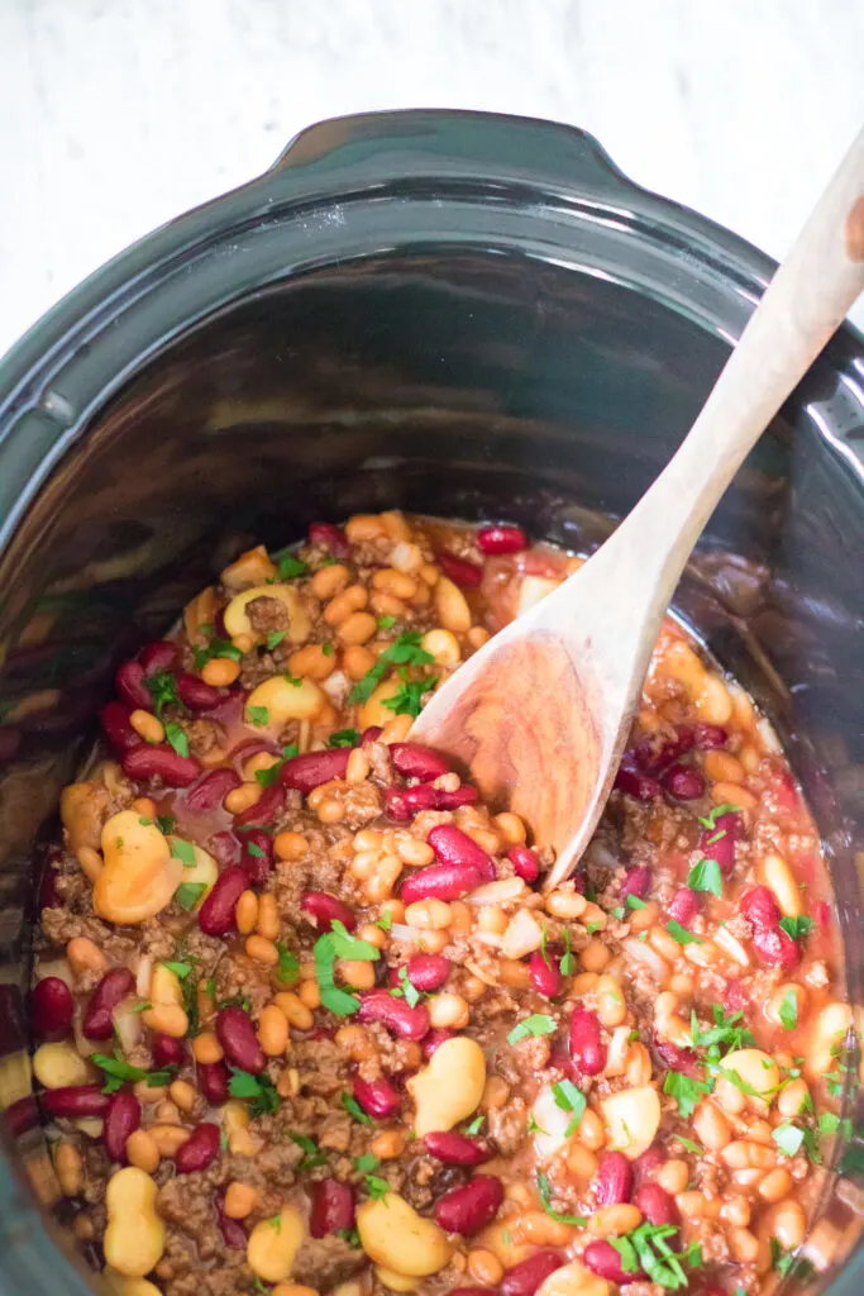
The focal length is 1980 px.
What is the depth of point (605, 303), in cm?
41.2
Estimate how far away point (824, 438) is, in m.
0.39
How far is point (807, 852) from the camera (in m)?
0.46
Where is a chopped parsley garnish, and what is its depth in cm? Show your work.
Location: (392, 657)
Endpoints: (348, 700), (421, 637)
Apparent size = sqrt((421 - 348)^2 + (700 - 637)^2) = 96 px
Physical size: about 2.3 cm
Distance = focal length * physical size / apparent size = 1980 * 2.3 / 96 = 47.4 cm
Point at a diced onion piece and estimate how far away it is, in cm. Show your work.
Location: (549, 1124)
Endpoints: (548, 1086), (550, 1154)
Apparent size = sqrt((550 - 548)^2 + (1154 - 1086)^2) = 68 px
Physical size: about 1.5 cm
Distance = focal length * physical size / apparent size = 1980 * 1.5 / 68 = 43.7 cm
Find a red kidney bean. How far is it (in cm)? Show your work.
Location: (440, 882)
Endpoints: (400, 891), (482, 876)
Apparent size = sqrt((482 - 400)^2 + (891 - 876)^2) = 83 px
Physical size: about 1.8 cm
Distance = focal length * physical size / apparent size = 1980 * 1.8 / 83 = 42.9 cm
